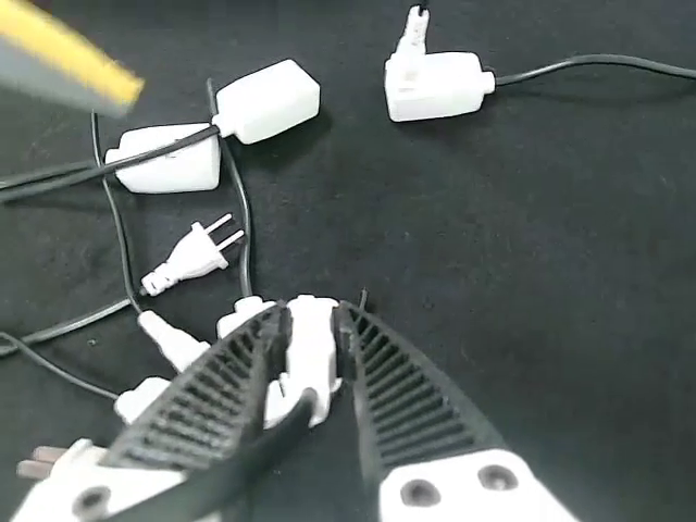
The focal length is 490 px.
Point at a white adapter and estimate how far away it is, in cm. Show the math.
Pixel: (435, 86)
Edge pixels: (389, 116), (451, 52)
Span in the image = sqrt((451 - 389)^2 + (116 - 52)^2) = 89 px
Actual span: about 4.5 cm
Distance = focal length * actual span / span in the image = 490 * 4.5 / 89 = 24.8 cm
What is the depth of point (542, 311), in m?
0.222
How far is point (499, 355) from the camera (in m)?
0.215
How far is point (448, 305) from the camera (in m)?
0.227
